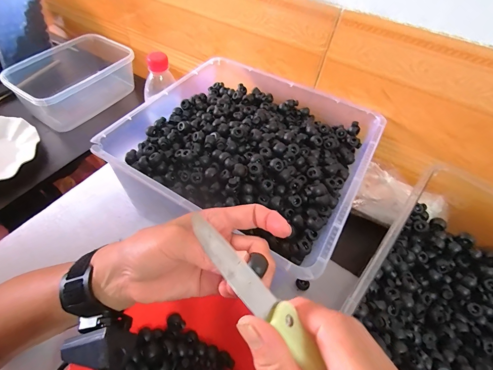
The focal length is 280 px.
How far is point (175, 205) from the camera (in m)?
0.357
